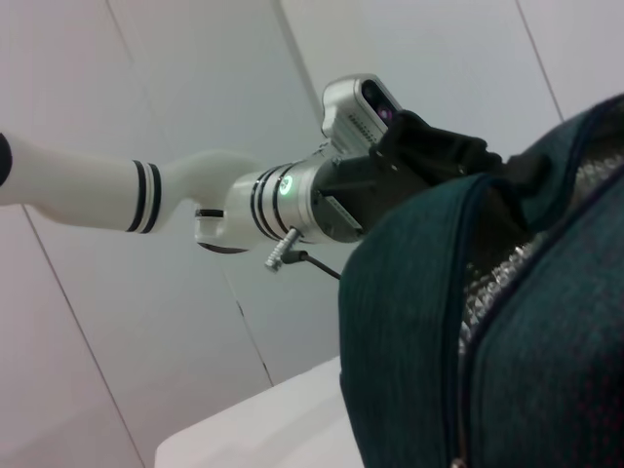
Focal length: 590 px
- Guess how far the surface at (95, 305) is from the lens. Round it.
- In this image, the depth of the surface at (95, 305) is roughly 1.3 m.
- Hey, which is nearer the camera, the surface at (409, 181) or the surface at (187, 300)?
- From the camera's viewpoint, the closer of the surface at (409, 181) and the surface at (187, 300) is the surface at (409, 181).
- how far apart the surface at (12, 267) and the surface at (122, 130)
Round it.
- Measured in 3D, the distance from the surface at (12, 267) to the surface at (122, 130) is 0.4 m.
